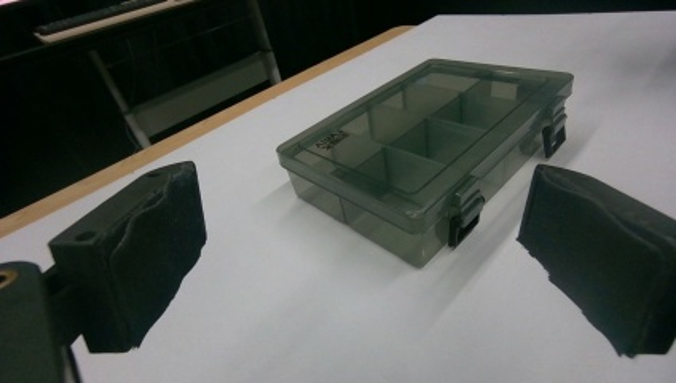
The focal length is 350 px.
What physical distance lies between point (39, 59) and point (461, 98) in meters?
1.04

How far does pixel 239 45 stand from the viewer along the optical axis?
6.200ft

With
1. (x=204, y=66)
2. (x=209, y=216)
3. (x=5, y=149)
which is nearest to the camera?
(x=209, y=216)

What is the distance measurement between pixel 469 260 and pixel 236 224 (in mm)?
173

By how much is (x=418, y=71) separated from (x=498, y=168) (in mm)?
151

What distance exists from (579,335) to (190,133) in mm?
484

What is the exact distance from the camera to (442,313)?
0.18m

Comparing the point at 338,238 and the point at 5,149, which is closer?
the point at 338,238

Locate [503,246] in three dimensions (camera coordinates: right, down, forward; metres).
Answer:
(0.100, 0.033, 0.208)

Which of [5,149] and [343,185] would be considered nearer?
[343,185]

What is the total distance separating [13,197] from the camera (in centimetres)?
145.2

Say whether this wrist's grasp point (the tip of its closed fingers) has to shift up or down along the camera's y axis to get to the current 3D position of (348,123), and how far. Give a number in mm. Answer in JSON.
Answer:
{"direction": "up", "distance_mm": 60}

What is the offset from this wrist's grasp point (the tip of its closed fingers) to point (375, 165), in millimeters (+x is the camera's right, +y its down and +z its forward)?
(16, -20, 124)

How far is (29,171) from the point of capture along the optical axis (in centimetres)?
140.1

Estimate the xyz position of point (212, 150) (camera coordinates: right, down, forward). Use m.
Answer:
(-0.140, -0.045, 0.385)

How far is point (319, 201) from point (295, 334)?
10.0 centimetres

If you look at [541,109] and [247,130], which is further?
[247,130]

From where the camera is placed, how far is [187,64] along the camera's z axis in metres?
1.76

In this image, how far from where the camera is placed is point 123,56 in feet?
5.13

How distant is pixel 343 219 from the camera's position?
0.24 m

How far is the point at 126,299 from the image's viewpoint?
0.07 meters

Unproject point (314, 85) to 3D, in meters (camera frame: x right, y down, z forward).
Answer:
(-0.033, -0.150, 0.490)

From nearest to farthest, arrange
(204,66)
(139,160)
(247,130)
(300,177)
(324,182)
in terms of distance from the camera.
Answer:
(324,182) → (300,177) → (247,130) → (139,160) → (204,66)

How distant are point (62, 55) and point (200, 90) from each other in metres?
0.85

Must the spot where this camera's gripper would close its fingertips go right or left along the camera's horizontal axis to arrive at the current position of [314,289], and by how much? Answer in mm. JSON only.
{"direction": "left", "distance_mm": 24}

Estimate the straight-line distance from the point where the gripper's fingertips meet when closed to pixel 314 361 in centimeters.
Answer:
10.6

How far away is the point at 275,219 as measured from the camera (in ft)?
0.89
